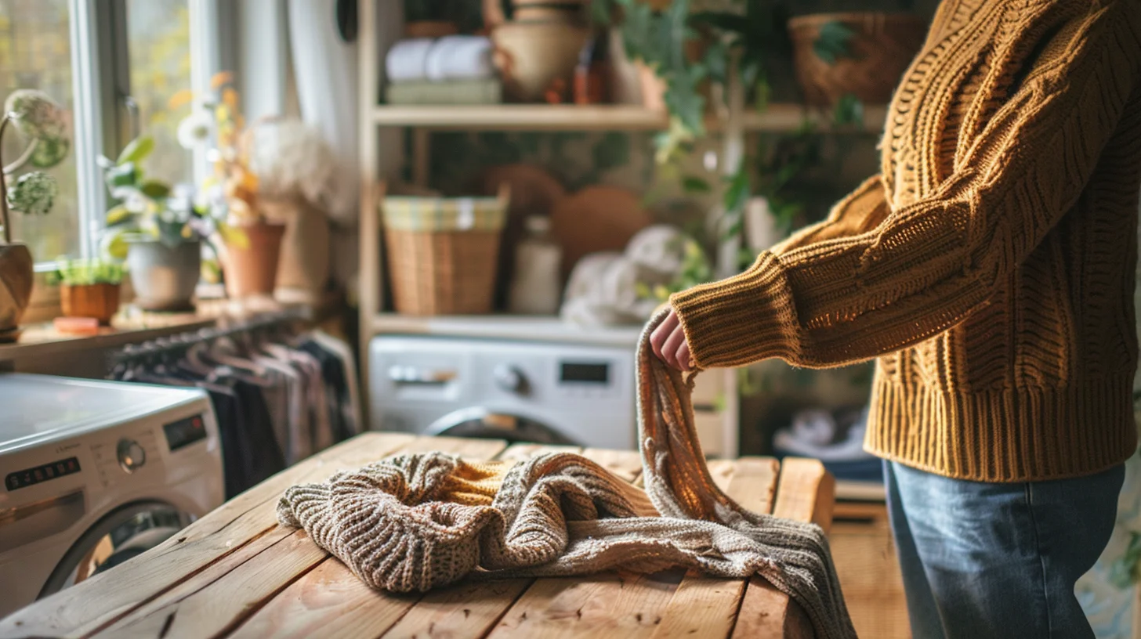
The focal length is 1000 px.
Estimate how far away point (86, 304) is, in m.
1.97
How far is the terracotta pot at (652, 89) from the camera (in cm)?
257.4
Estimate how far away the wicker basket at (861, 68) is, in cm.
233.8
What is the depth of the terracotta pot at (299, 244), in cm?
275.0
